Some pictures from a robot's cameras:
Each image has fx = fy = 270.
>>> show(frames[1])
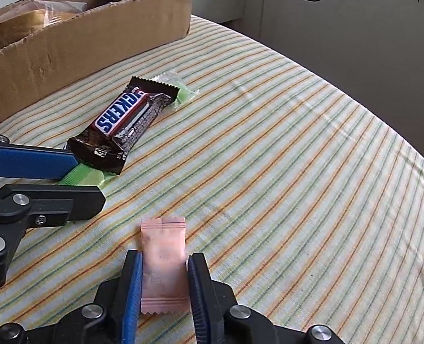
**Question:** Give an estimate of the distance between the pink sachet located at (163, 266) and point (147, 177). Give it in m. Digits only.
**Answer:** 0.055

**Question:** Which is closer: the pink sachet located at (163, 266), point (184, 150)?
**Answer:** pink sachet located at (163, 266)

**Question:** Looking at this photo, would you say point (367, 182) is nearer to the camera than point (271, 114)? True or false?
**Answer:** true

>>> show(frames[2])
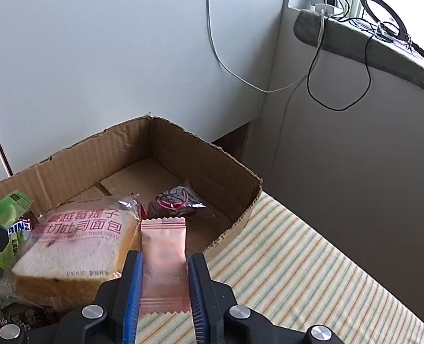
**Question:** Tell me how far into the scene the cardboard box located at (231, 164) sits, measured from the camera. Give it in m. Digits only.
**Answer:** 0.263

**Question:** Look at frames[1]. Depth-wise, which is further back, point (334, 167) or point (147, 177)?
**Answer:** point (334, 167)

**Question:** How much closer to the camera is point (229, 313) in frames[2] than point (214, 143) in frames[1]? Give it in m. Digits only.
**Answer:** 0.099

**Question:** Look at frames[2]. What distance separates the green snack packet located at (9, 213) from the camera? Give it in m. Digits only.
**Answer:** 0.123

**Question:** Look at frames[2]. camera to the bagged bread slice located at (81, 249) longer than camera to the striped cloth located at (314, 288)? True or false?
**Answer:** false

